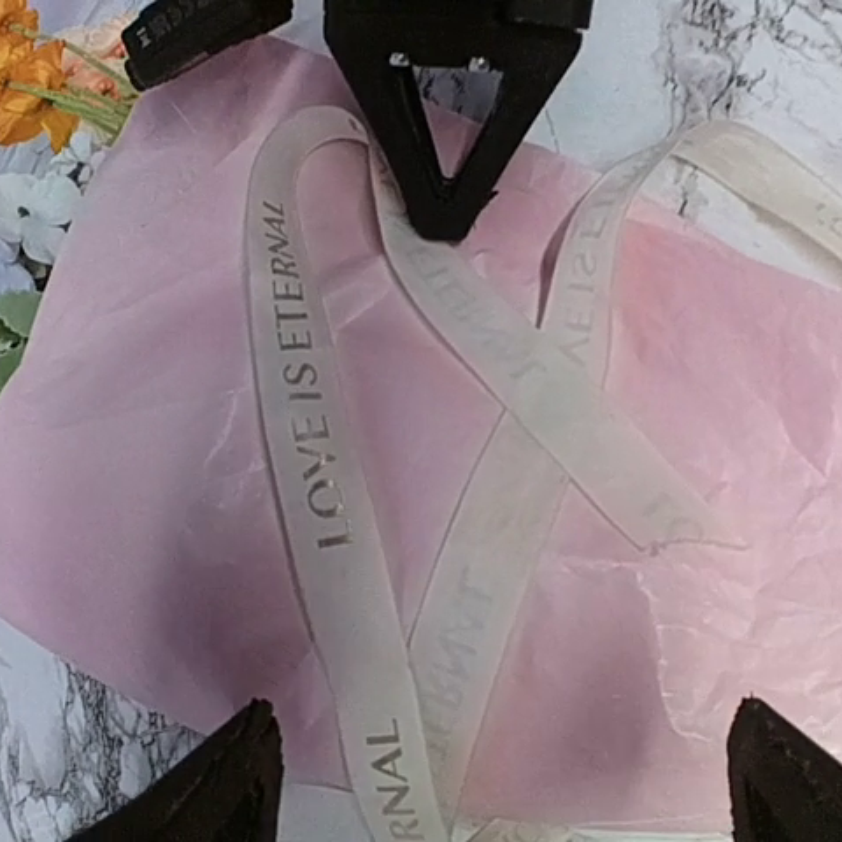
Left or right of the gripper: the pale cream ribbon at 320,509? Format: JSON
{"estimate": "left"}
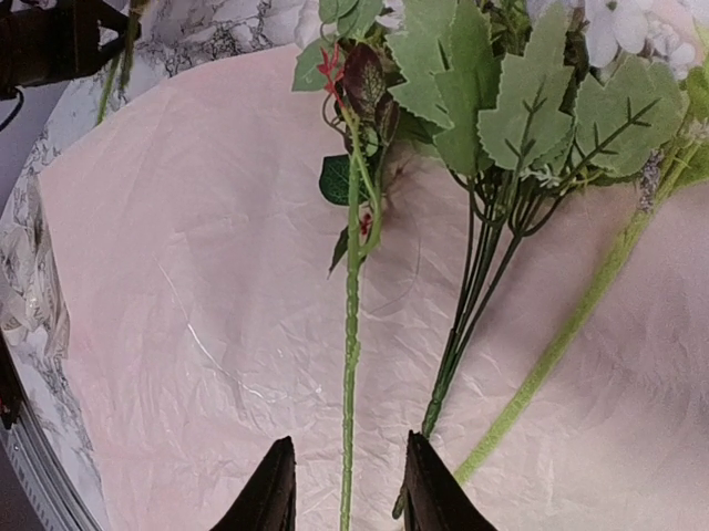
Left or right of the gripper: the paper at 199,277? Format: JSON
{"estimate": "left"}
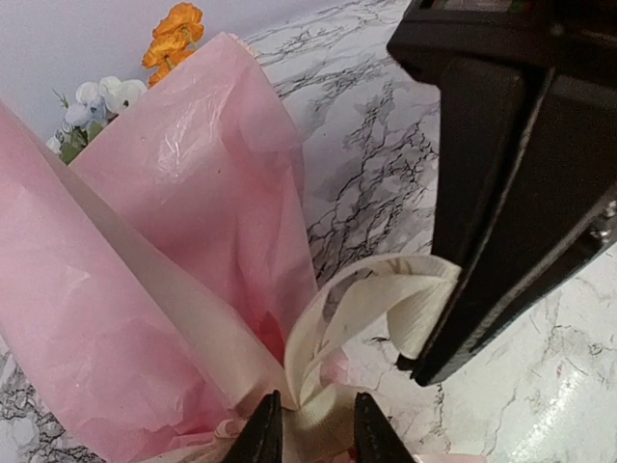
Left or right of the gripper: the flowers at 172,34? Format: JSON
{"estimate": "left"}
